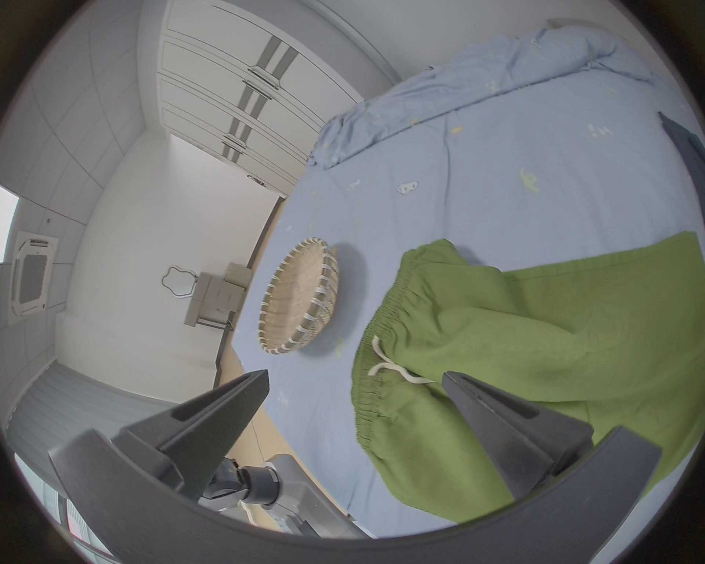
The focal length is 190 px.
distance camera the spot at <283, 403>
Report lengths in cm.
Approximately 43.5 centimeters.
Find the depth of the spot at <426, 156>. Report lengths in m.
Looks like 0.369 meters.
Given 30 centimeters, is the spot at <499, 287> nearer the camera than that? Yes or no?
Yes.
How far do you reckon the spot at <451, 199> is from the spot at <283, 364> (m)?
Roughly 0.557 meters.
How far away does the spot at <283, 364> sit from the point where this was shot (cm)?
Approximately 49.1 centimeters.
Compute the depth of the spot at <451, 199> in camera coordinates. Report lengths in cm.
Roughly 29.1 centimeters.
